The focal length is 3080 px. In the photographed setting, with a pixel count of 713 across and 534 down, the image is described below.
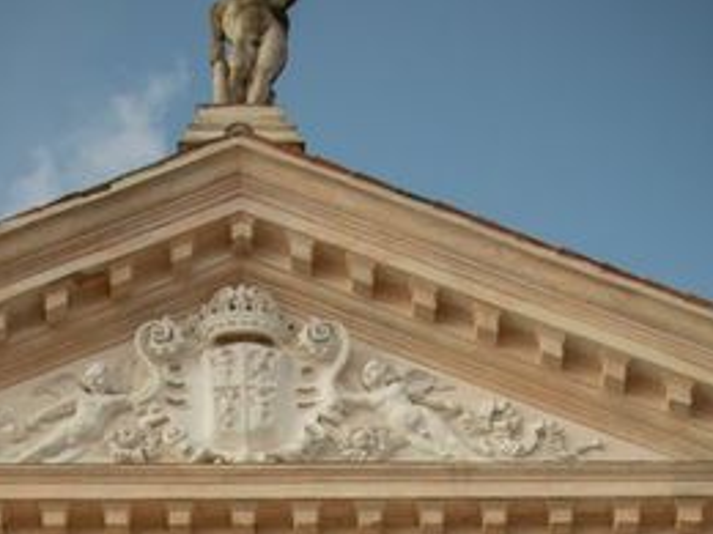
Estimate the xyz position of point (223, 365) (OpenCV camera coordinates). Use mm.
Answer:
(-1038, 770, 23970)

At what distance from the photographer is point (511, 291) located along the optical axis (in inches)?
948

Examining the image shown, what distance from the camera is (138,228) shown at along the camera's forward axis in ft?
80.0

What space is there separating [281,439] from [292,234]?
5.93ft

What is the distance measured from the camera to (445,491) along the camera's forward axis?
75.7 ft

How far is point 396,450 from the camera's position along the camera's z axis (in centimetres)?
2357

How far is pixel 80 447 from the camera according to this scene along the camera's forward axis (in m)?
23.6

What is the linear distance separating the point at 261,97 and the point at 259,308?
2.60 metres

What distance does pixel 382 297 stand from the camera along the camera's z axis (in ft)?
80.2

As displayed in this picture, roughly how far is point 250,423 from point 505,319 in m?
2.18

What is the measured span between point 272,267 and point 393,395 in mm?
1579

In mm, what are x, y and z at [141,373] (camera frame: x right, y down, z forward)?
(-1689, 839, 24093)

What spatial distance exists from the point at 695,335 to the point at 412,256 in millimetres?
2303

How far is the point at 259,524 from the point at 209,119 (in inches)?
169

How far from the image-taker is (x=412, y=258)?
24246 millimetres

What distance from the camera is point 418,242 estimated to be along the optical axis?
24297 millimetres

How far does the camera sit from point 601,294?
2398cm

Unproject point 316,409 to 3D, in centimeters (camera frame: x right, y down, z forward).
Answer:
(-31, 111, 2385)
